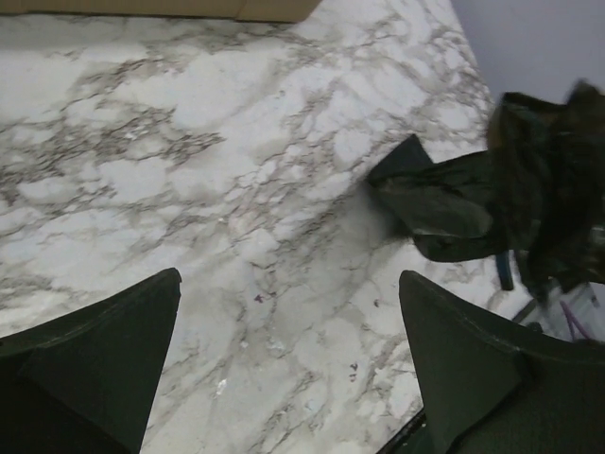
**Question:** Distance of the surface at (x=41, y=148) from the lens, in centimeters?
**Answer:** Approx. 30.3 centimeters.

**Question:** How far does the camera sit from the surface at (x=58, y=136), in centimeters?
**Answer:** Approx. 31.2 centimeters.

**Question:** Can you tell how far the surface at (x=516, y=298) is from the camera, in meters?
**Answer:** Approx. 0.595 meters.

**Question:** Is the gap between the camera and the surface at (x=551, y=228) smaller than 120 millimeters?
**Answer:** No.

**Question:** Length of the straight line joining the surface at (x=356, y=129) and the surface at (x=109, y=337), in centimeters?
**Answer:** Approx. 44.7 centimeters.

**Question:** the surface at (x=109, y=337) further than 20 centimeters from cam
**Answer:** No.

